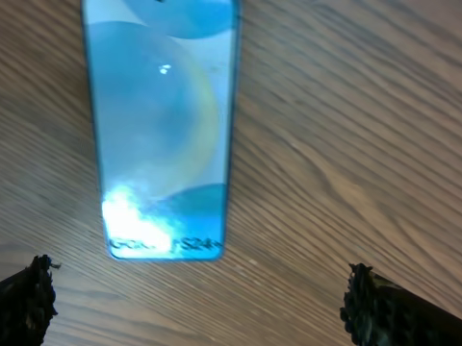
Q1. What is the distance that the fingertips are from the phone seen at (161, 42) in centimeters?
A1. 11.6

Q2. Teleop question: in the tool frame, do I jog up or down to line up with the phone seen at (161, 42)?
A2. up

